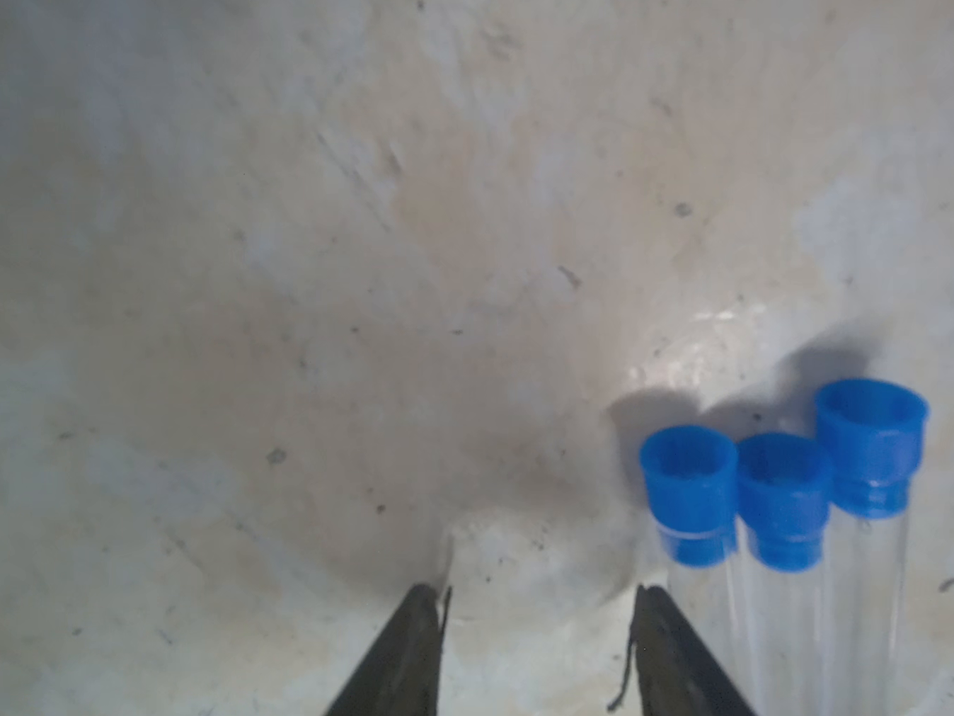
To be in line with the small blue cap at (689, 456), the fingertips should slide 27 millimetres to the right.
The fingertips will meet the test tube at (784, 462) after a gripper-frame move of 43 millimetres to the right, 35 millimetres up and 1 millimetre back.
In the wrist camera image, the vertical offset of the small blue cap at (689, 456) from the gripper's pointing line is 36 millimetres up.
